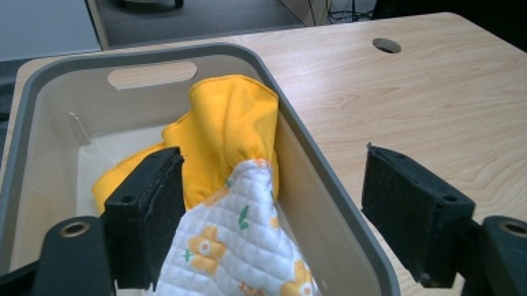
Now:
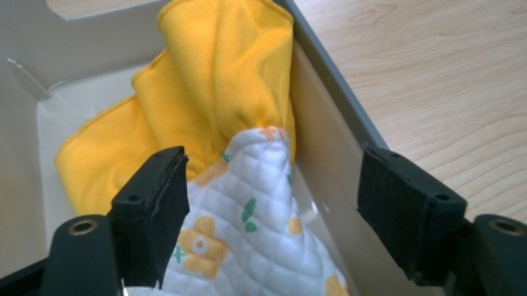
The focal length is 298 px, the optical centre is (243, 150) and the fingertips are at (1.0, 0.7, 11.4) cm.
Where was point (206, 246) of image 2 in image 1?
[210, 247]
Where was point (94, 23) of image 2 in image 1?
[137, 93]
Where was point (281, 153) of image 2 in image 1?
[267, 176]
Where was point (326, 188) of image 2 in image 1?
[303, 225]
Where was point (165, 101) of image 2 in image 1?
[186, 146]
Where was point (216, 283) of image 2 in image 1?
[215, 276]
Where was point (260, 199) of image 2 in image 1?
[251, 205]
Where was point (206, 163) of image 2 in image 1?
[213, 189]
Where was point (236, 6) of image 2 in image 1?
[242, 86]
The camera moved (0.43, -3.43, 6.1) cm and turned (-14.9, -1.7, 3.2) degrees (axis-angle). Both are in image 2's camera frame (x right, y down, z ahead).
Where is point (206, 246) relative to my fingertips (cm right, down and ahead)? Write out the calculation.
Same point in image 1: (210, 247)
Lens distortion: small
With the camera's turn undone = (210, 247) rotated by (14.9, 1.7, -3.2) degrees = (223, 168)
Parallax in y = 168 − 246 = -78 px
Pixels from centre = 168 − 150 = 18 px
Depth = (focal length × move down − pixels from centre × move ahead) ÷ parallax = (298 × (-3.43) − 18 × 6.1) ÷ (-78) = (-1022.14 − 109.8) ÷ (-78) = -1131.94 ÷ (-78) = 14.5 cm
Right of the camera = (x − centre x) × depth ÷ focal length = (206 − 243) × 14.5 ÷ 298 = -1.8 cm
Down from the camera = (y − centre y) × depth ÷ focal length = (246 − 150) × 14.5 ÷ 298 = 4.7 cm
From the fingertips = (right, down, depth) − fingertips = (-1.8, 4.7, 14.5) − (1.0, 0.7, 11.4) = (-2.8, 4.0, 3.1) cm
Would the fingertips close on that exact spot? no
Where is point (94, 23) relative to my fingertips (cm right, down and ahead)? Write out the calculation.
Same point in image 1: (137, 93)
Lens distortion: small
With the camera's turn undone = (137, 93) rotated by (14.9, 1.7, -3.2) degrees = (133, 14)
Parallax in x = 133 − 94 = 39 px
Pixels from centre = 133 − 243 = -110 px
Depth = (focal length × move right − pixels from centre × move ahead) ÷ parallax = (298 × 0.43 − (-110) × 6.1) ÷ 39 = (128.14 − (-671)) ÷ 39 = 799.14 ÷ 39 = 20.5 cm
Right of the camera = (x − centre x) × depth ÷ focal length = (94 − 243) × 20.5 ÷ 298 = -10.2 cm
Down from the camera = (y − centre y) × depth ÷ focal length = (23 − 150) × 20.5 ÷ 298 = -8.7 cm
From the fingertips = (right, down, depth) − fingertips = (-10.2, -8.7, 20.5) − (1.0, 0.7, 11.4) = (-11.2, -9.4, 9.1) cm
Would the fingertips close on that exact spot? no
